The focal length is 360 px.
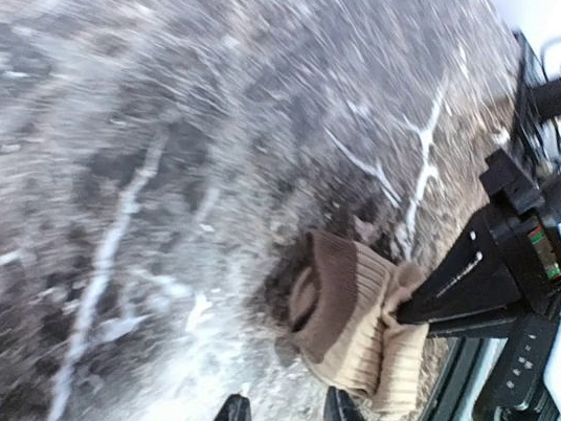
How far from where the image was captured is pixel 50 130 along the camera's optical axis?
5.18 inches

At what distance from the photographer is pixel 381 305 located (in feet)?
0.627

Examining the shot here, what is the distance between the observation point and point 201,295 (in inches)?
6.12

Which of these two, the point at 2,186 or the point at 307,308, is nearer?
the point at 2,186

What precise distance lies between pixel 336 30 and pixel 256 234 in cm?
15.8

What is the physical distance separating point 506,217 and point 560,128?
48.8 centimetres

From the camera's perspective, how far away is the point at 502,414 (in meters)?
0.090

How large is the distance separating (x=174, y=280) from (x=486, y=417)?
0.134m

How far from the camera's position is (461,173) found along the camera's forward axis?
0.281 metres

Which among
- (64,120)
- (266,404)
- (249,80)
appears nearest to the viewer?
(64,120)

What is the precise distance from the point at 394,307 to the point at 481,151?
0.210 metres

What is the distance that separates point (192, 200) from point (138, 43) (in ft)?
0.279

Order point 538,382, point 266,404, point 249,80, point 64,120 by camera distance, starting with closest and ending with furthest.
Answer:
point 538,382 < point 64,120 < point 266,404 < point 249,80

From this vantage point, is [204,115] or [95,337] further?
[204,115]

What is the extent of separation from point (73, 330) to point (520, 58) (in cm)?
65.7

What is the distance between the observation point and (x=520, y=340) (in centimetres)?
10.4

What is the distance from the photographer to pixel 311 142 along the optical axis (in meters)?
0.201

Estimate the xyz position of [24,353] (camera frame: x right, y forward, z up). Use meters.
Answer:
(-0.103, 0.112, -0.057)

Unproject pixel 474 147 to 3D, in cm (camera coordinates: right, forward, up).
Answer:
(18.3, 30.3, 6.0)

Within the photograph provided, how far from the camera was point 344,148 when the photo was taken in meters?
0.214

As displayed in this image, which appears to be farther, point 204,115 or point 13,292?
point 204,115

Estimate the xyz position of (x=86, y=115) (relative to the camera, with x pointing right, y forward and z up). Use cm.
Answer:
(-8.6, 14.1, 4.3)

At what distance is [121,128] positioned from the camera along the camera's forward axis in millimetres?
149
